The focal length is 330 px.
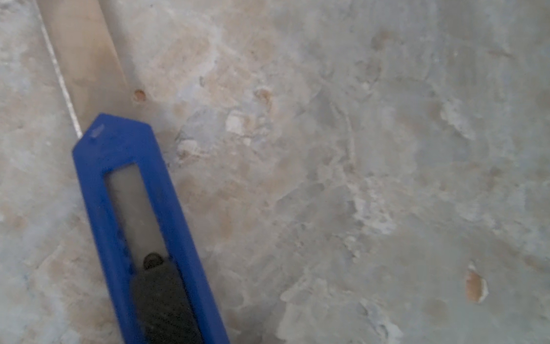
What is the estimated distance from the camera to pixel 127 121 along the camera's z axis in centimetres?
8.4

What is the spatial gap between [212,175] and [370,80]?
6.0 centimetres

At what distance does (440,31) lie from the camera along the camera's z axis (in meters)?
0.130

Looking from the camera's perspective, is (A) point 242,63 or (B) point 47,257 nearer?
(B) point 47,257

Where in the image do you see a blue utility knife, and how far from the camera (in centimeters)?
(139, 204), 8.4 centimeters

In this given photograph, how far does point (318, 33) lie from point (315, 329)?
0.289ft

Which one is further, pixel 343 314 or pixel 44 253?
pixel 343 314

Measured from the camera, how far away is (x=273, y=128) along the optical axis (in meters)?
0.108

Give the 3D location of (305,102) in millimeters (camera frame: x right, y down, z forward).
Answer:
(8, -20, 112)

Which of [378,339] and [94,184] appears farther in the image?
[378,339]

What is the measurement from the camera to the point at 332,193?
11.3 centimetres

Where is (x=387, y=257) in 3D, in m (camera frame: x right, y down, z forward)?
(0.034, 0.026, 0.117)

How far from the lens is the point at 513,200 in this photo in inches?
5.27

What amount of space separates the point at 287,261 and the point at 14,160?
88 mm

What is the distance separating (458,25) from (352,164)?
2.28 inches

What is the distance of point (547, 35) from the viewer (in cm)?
14.3

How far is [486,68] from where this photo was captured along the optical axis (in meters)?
0.134

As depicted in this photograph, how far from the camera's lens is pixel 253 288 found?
0.334 feet
